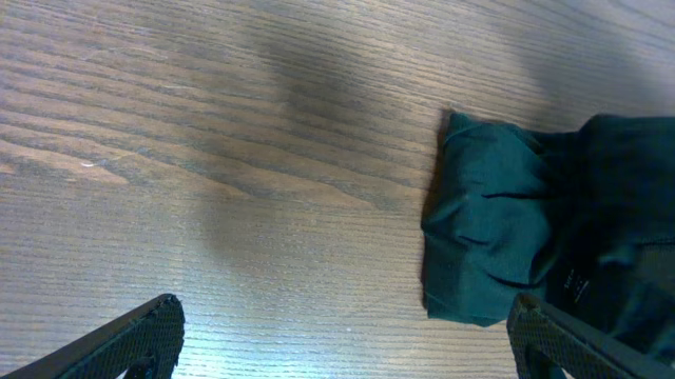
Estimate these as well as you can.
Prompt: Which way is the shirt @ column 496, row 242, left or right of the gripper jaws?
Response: right

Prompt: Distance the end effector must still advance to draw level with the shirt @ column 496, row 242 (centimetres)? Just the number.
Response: 12.7

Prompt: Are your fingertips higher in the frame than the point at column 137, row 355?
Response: yes

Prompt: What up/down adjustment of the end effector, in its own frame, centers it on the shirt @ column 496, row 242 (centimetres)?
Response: down: 6.5

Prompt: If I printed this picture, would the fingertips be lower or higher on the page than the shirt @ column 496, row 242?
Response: lower

